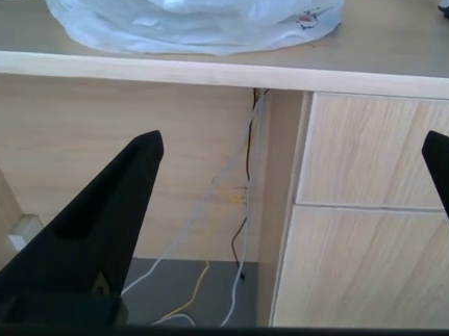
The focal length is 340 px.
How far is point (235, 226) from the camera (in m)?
1.11
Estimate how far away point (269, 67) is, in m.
0.28
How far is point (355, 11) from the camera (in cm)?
40.4
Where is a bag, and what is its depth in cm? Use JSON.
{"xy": [211, 7], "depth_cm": 24.6}
